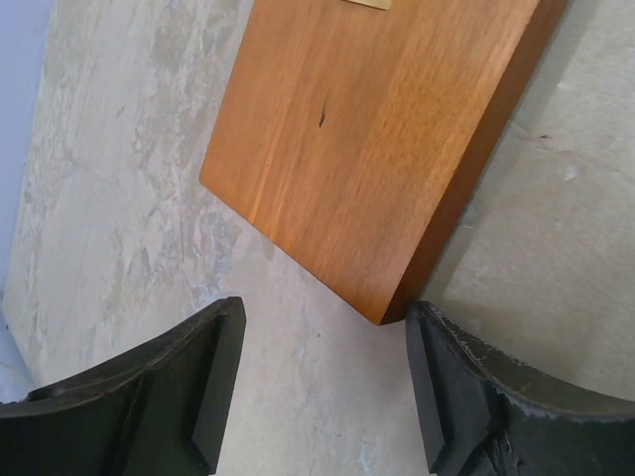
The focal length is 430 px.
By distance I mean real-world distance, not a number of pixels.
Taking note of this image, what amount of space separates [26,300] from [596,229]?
50.3cm

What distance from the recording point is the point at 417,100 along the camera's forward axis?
0.13m

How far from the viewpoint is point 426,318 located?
0.12m

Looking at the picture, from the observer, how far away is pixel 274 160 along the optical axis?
0.17m

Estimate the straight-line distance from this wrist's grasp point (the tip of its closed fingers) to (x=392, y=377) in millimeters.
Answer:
39

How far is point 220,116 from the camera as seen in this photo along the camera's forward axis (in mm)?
197

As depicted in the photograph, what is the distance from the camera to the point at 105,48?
332 mm

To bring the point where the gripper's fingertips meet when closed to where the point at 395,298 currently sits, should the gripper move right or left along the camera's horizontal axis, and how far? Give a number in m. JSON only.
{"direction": "right", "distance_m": 0.023}

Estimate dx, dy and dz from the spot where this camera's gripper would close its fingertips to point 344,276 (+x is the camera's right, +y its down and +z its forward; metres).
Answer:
(0.007, -0.012, 0.000)

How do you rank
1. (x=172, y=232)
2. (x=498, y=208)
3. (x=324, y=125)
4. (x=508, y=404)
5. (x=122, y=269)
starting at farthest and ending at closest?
1. (x=122, y=269)
2. (x=172, y=232)
3. (x=324, y=125)
4. (x=498, y=208)
5. (x=508, y=404)

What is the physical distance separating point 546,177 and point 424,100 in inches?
1.72

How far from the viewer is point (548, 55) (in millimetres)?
125

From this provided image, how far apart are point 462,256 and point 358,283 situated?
0.119 ft

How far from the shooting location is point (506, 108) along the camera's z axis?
12.6 cm

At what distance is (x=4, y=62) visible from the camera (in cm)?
41.5

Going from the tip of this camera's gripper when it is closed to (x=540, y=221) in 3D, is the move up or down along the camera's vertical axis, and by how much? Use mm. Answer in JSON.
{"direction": "up", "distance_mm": 30}

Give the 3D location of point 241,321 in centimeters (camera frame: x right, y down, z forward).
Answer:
(-2.6, 2.9, 15.2)

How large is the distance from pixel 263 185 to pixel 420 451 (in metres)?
0.12

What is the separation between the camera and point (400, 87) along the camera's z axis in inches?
5.31

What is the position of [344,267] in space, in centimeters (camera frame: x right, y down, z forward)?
(1.0, 1.0, 14.8)

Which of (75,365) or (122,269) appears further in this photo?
(75,365)

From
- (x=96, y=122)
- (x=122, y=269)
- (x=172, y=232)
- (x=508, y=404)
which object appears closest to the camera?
(x=508, y=404)

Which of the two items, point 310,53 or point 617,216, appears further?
point 310,53

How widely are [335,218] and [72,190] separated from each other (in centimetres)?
30.6

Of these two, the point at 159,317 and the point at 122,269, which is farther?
the point at 122,269

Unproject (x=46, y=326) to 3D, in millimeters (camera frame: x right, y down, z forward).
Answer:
(-249, 82, 408)

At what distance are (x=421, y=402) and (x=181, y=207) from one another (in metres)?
0.18
